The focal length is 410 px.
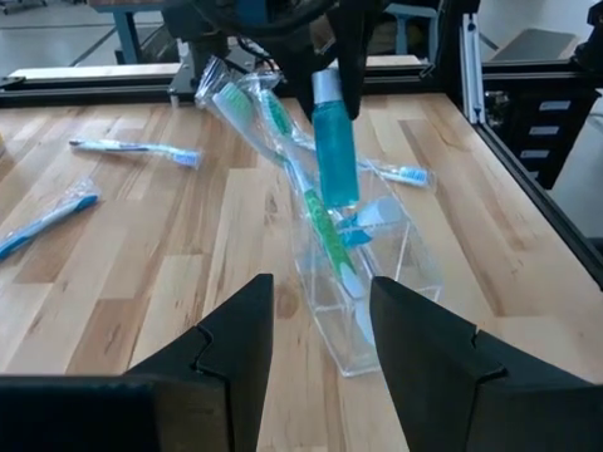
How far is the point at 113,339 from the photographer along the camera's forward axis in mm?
293

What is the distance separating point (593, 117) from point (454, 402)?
3129 mm

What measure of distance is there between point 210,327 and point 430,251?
1.029ft

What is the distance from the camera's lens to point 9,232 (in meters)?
0.386

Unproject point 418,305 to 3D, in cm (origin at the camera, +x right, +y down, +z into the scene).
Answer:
(2.5, 1.7, 8.6)

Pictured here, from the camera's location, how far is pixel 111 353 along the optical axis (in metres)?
0.283

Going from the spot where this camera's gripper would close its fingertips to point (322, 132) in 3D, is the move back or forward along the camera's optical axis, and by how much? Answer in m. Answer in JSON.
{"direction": "forward", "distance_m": 0.155}

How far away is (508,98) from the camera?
64.3 cm

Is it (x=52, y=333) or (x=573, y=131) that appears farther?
(x=573, y=131)

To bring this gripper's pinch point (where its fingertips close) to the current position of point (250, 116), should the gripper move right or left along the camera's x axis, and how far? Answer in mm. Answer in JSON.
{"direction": "left", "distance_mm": 36}

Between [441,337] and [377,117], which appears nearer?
[441,337]

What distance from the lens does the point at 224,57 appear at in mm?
613

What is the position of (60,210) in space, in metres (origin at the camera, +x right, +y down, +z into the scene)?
(-0.241, -0.016, 0.397)

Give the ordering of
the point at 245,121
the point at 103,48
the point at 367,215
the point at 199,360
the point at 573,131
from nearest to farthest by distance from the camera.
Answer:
the point at 199,360 < the point at 245,121 < the point at 367,215 < the point at 573,131 < the point at 103,48

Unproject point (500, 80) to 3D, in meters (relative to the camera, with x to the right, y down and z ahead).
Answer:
(0.303, -0.221, 0.629)

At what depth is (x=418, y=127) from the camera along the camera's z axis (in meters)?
0.551

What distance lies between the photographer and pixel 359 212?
0.271 metres

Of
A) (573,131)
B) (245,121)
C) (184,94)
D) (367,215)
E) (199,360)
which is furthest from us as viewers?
(573,131)

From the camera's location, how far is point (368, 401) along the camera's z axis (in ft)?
0.844

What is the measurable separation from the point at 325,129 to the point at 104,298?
0.221 metres

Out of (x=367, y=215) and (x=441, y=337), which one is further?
(x=367, y=215)

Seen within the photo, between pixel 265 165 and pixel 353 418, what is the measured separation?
30.9 centimetres

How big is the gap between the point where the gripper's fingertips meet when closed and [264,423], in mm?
172

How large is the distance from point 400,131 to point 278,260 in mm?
288

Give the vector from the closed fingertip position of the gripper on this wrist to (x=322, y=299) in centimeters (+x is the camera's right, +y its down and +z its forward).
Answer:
(1.0, 3.8, 21.3)

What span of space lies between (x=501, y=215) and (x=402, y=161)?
5.12 inches

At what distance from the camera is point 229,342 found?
2.70 inches
